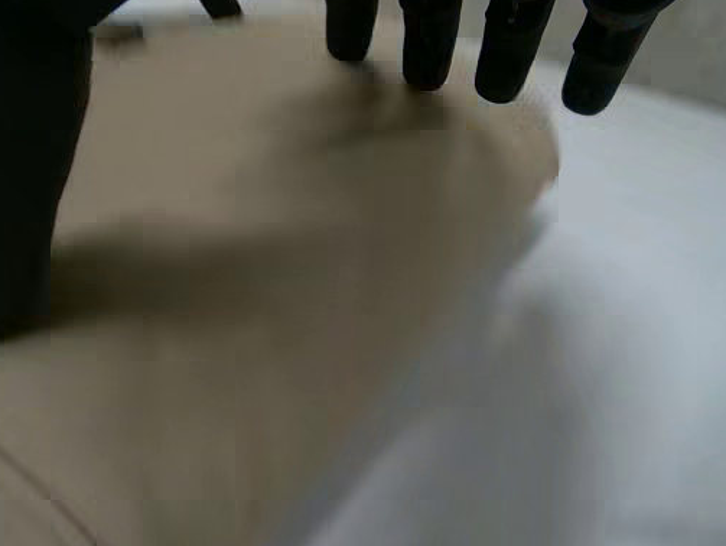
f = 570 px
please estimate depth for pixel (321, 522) About 12.8 cm.
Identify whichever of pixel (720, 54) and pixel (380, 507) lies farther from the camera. Pixel (720, 54).
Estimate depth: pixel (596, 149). About 38.6 cm.
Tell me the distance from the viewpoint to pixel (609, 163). About 36.4 cm.
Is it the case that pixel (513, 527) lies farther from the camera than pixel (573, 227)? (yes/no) No.
